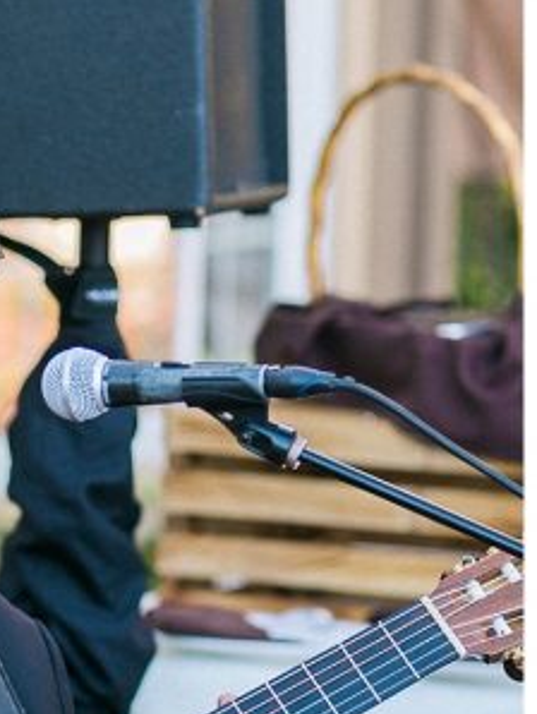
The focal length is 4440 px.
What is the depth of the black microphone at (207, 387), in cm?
367.4
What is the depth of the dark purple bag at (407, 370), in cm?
600.5
